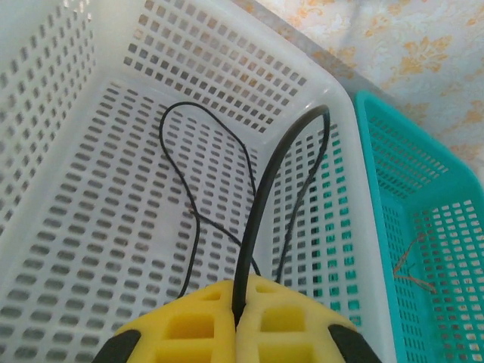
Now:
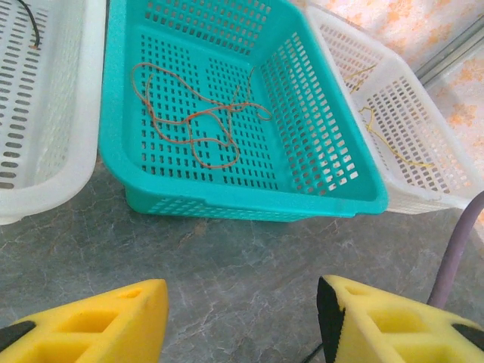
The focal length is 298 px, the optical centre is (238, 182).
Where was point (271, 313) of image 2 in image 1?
out of view
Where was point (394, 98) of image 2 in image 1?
out of view
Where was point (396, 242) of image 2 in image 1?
out of view
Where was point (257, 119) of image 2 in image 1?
[409, 280]
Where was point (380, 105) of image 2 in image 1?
out of view
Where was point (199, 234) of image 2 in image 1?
out of view
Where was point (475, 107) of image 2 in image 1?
out of view
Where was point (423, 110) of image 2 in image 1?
out of view
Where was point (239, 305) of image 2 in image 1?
out of view
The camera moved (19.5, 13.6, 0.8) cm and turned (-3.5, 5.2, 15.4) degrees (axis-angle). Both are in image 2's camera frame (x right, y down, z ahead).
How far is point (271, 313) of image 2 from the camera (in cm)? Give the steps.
In image 1: out of view, so can't triangulate
Depth: about 28.4 cm
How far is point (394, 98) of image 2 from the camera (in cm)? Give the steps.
In image 1: out of view, so can't triangulate
Depth: about 57.5 cm
